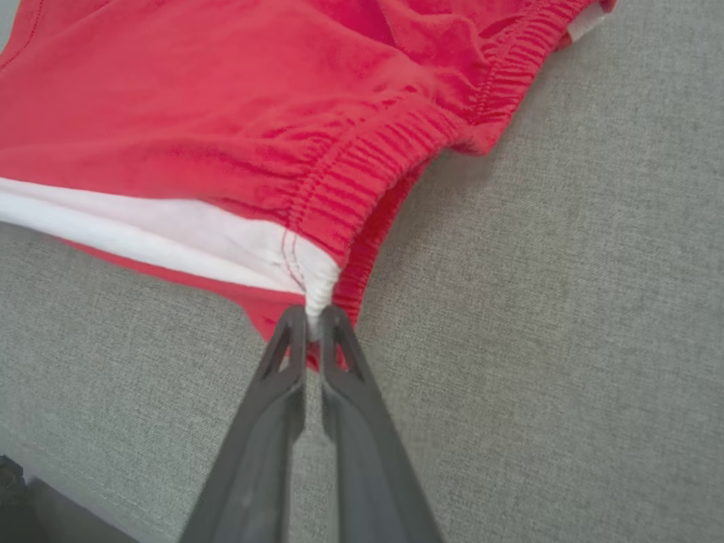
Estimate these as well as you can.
How do the spot at pixel (684, 127) and the spot at pixel (499, 516) compare, which is closer to the camera?
Answer: The spot at pixel (499, 516).
How do the spot at pixel (465, 253) and the spot at pixel (9, 392) compare, which is closer to the camera?
Answer: The spot at pixel (465, 253).
How do the spot at pixel (504, 342) and the spot at pixel (37, 335) compare, which is closer to the camera?
Answer: The spot at pixel (504, 342).
